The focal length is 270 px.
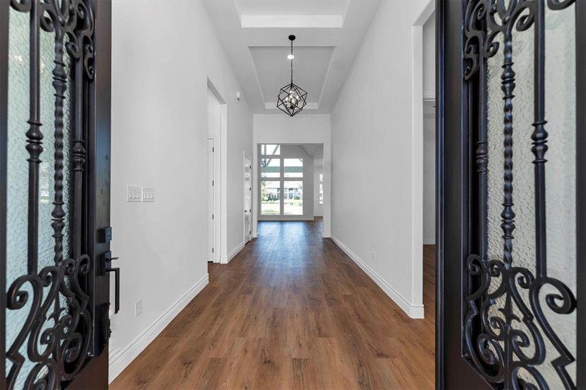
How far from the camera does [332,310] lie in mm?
2572

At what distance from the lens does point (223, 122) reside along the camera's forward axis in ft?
14.2

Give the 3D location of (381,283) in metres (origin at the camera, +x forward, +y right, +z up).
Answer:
(3.14, 1.02, -1.01)

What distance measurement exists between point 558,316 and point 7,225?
143 cm

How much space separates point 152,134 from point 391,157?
7.33 ft

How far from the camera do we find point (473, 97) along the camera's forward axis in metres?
0.85

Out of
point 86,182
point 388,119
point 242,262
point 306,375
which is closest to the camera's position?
point 86,182

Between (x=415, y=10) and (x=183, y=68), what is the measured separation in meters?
2.17

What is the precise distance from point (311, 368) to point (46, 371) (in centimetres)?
133

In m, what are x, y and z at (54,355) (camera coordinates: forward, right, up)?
(0.80, -0.70, -0.47)

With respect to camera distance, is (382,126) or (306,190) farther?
(306,190)

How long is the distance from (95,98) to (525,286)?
1.41m

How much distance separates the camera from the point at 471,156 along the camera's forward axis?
2.79ft

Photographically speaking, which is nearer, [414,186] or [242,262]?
[414,186]

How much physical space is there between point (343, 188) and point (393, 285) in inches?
107

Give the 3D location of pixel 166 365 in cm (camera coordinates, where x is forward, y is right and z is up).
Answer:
(174, -81, -109)

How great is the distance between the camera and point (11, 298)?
26.2 inches

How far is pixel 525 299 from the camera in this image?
76cm

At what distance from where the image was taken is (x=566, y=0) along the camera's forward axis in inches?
23.1

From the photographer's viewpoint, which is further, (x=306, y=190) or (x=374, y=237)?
(x=306, y=190)

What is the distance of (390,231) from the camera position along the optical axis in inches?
114

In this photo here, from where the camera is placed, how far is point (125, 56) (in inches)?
68.4

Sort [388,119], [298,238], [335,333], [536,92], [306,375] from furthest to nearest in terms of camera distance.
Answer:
[298,238], [388,119], [335,333], [306,375], [536,92]
